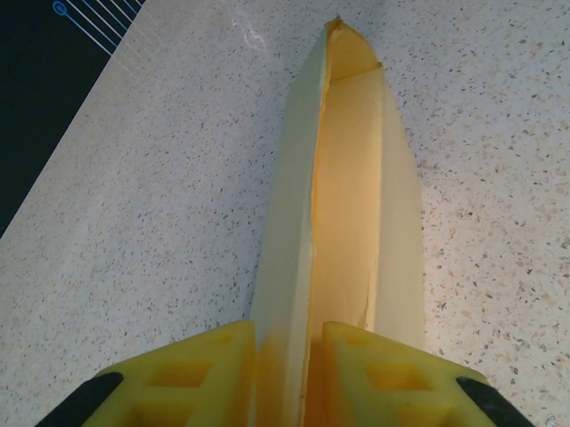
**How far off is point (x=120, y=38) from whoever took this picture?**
about 55.7 cm

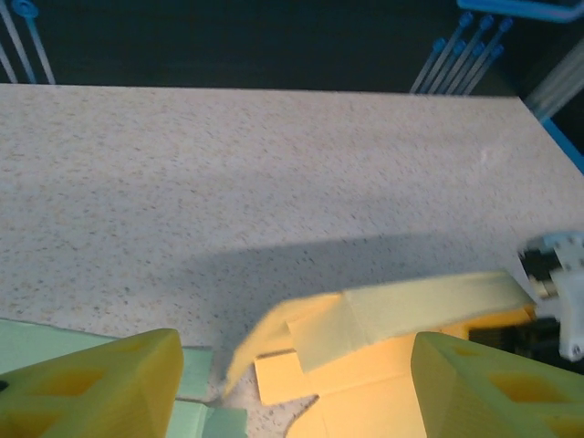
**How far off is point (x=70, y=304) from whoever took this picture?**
about 28.8 cm

